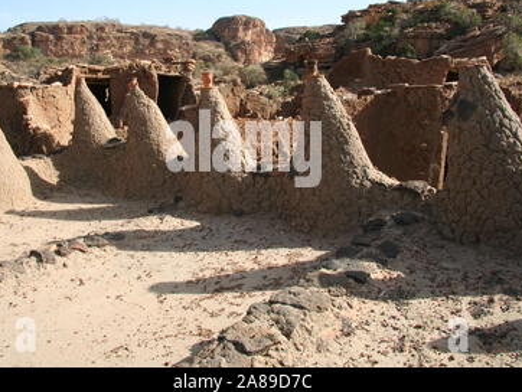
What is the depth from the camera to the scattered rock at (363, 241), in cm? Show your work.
Edges: (352, 240), (375, 240)
Real span parallel to the image plane ~ 25.9 cm
Span in pixels = 375 - 352 = 23 px
Focal length ~ 490 px
Depth = focal length * real span / span in pixels = 490 * 25.9 / 23 = 551.8 cm
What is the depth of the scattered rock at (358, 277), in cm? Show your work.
Edges: (344, 274), (370, 276)
Real span parallel to the image plane ~ 23.3 cm
Span in pixels = sqrt((370 - 344)**2 + (276 - 274)**2) = 26 px
Depth = focal length * real span / span in pixels = 490 * 23.3 / 26 = 439.1 cm
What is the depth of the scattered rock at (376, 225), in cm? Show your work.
Edges: (362, 226), (387, 223)
Real span parallel to the image plane ~ 29.0 cm
Span in pixels = sqrt((387 - 362)**2 + (226 - 223)**2) = 25 px
Depth = focal length * real span / span in pixels = 490 * 29.0 / 25 = 568.4 cm
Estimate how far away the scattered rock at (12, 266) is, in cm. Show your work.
Edges: (0, 266), (23, 266)
Real span parallel to the image plane ~ 27.3 cm
Span in pixels = 23 - 0 = 23 px
Depth = focal length * real span / span in pixels = 490 * 27.3 / 23 = 581.6 cm
